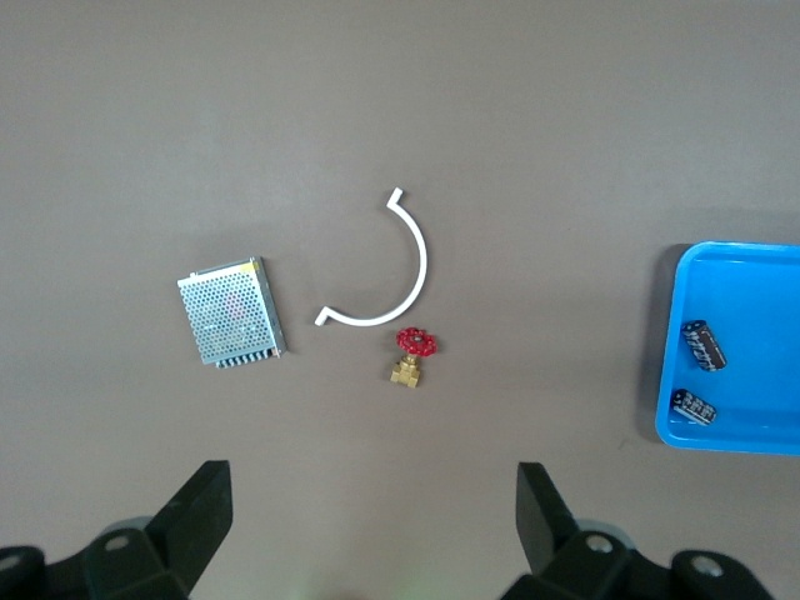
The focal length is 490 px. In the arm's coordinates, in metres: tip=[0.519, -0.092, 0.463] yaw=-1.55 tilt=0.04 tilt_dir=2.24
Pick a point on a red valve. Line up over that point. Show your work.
Red valve: at (418, 343)
Where the gripper would land: (406, 313)
Gap right in the picture ≈ 0.014 m
Gap up in the picture ≈ -0.032 m
Picture right, in the arm's axes = (cos(yaw), sin(yaw)) = (cos(-1.55), sin(-1.55)) = (0.021, -1.000)
Picture up, in the arm's axes = (-sin(yaw), cos(yaw)) = (1.000, 0.021)
Move = gap right × picture right + gap up × picture up = 0.014 × (0.021, -1.000) + (-0.032) × (1.000, 0.021) = (-0.032, -0.015) m
New position = tip + move = (0.519, -0.092) + (-0.032, -0.015) = (0.487, -0.107) m
Length of the move = √((-0.032)² + (-0.015)²) = 0.035 m
Already lined up (within 0.02 m)? 0.035 ≥ 0.02, so no
